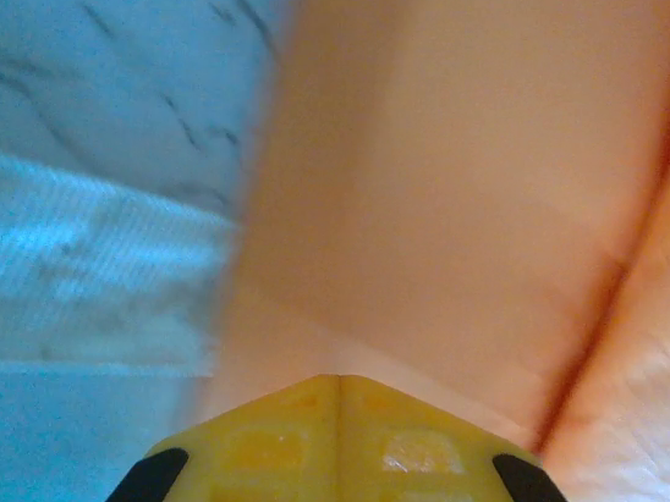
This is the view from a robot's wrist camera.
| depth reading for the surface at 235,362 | 8 centimeters |
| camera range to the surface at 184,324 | 7 centimeters |
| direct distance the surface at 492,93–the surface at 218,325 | 6 centimeters |
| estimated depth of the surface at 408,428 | 7 centimeters |
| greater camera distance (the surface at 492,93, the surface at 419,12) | The surface at 492,93 |
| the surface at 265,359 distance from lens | 8 centimeters |
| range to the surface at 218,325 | 7 centimeters |
